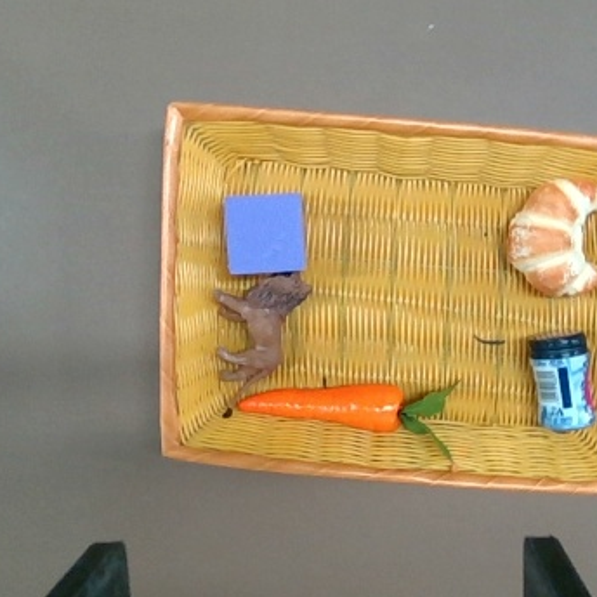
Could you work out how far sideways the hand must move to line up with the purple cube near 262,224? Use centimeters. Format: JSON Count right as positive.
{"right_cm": -7.1}

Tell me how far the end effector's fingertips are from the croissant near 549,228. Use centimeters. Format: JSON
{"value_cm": 42.6}

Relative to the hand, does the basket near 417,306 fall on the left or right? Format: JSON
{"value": "right"}

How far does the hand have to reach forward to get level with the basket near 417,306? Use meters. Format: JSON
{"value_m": 0.434}

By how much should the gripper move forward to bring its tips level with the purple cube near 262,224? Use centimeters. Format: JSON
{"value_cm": 37.0}

